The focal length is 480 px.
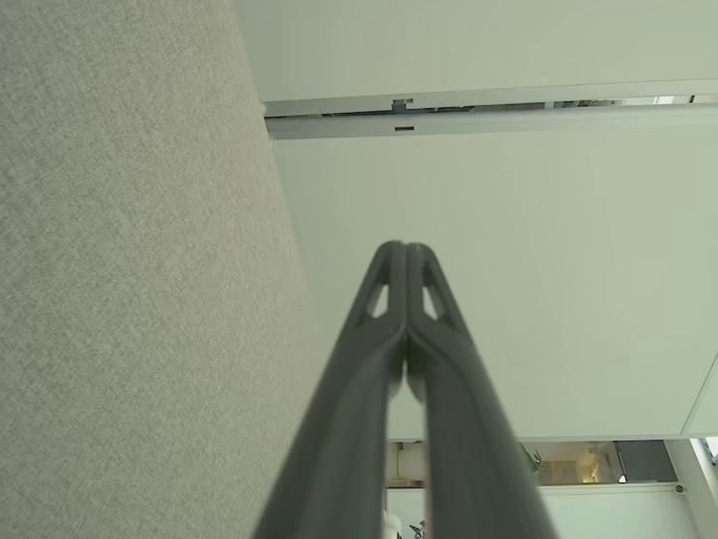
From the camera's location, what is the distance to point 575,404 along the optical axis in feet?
4.15

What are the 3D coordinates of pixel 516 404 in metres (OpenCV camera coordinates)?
(0.427, 0.364, 1.284)

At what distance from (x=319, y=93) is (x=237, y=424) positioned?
1.992 ft

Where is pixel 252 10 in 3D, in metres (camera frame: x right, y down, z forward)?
(-0.166, -0.406, 0.722)

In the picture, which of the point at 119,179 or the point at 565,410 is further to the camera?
the point at 565,410

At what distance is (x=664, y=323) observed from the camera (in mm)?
1053

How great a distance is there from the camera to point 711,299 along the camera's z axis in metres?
1.00

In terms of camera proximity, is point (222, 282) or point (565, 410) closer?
point (222, 282)

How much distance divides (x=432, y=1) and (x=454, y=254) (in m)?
0.50

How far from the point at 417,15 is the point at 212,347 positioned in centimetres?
61.6

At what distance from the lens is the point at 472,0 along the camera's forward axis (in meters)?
0.68

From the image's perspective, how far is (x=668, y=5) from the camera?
646mm

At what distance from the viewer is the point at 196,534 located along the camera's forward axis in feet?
1.03

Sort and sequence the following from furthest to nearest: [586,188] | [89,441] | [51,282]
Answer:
[586,188] → [89,441] → [51,282]

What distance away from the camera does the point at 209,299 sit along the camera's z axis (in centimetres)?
31.7

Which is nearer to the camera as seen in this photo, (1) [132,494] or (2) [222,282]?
(1) [132,494]

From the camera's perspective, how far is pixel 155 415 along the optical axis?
10.36 inches

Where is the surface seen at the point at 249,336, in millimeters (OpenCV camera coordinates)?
(-85, 52, 386)

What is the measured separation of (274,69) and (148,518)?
0.70 m

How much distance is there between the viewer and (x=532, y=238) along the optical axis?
95.4 centimetres

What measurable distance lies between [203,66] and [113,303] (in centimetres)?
16.5

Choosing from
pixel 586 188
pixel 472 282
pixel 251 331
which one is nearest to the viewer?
pixel 251 331

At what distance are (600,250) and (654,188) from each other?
164mm
